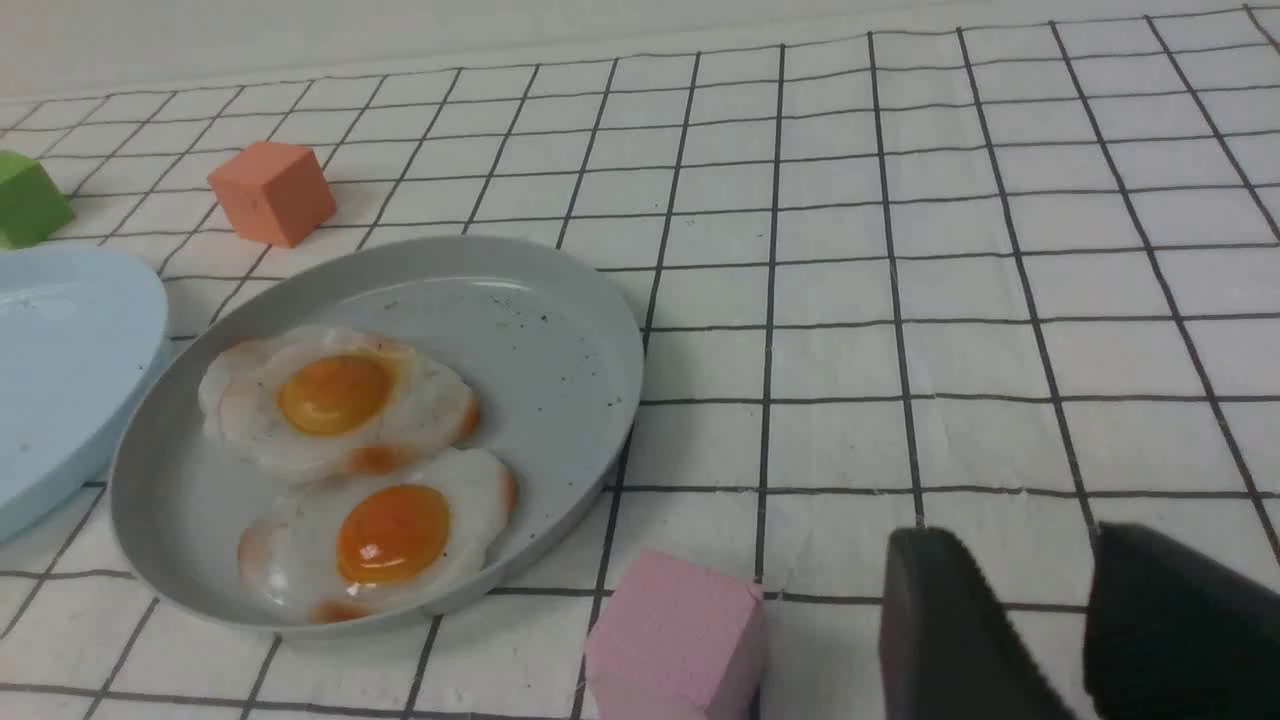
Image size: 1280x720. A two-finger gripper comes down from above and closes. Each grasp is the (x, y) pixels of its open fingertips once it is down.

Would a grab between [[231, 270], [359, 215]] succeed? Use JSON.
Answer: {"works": false, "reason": "slips"}

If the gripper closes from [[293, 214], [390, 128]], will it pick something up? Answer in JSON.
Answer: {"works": false, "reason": "finger_hits_object"}

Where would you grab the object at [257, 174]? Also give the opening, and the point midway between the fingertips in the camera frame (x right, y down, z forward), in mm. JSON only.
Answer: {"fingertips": [[218, 256], [331, 163]], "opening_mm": 81, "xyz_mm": [-184, -82, 440]}

